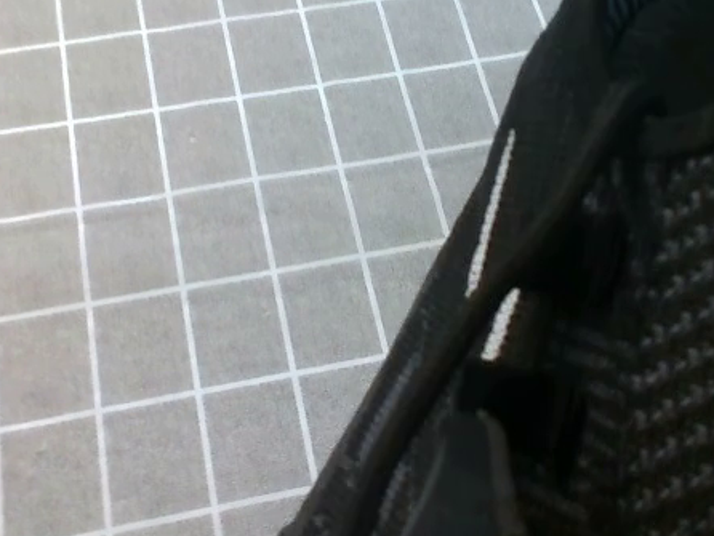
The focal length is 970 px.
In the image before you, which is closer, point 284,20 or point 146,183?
point 146,183

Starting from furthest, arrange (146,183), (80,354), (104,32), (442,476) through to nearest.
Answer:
1. (104,32)
2. (146,183)
3. (80,354)
4. (442,476)

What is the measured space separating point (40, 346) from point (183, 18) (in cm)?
18.2

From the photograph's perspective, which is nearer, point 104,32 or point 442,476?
point 442,476

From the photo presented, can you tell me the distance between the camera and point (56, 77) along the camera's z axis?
1.526ft

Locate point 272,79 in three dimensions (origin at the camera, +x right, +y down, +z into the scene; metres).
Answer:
(-0.040, -0.090, 0.467)

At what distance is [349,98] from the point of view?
0.462m

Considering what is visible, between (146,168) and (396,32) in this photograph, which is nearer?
(146,168)

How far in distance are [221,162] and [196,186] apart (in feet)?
0.055

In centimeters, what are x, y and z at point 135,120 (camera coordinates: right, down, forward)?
(-10.3, -6.8, 45.4)

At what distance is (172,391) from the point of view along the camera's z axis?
15.34 inches

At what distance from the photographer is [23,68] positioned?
0.468 meters

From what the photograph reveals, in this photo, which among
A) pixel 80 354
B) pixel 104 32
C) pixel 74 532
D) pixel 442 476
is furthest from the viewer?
pixel 104 32

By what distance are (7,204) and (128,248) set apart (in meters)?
0.059

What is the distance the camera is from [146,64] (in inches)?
18.51

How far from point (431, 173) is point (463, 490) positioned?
355mm

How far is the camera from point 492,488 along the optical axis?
3.71 inches

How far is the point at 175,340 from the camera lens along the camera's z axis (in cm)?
40.0

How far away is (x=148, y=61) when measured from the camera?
0.471 m

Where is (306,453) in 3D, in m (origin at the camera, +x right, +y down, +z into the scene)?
(-0.020, 0.073, 0.378)

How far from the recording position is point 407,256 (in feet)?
1.380

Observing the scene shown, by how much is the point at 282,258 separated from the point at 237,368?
0.054m

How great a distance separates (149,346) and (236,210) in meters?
0.073
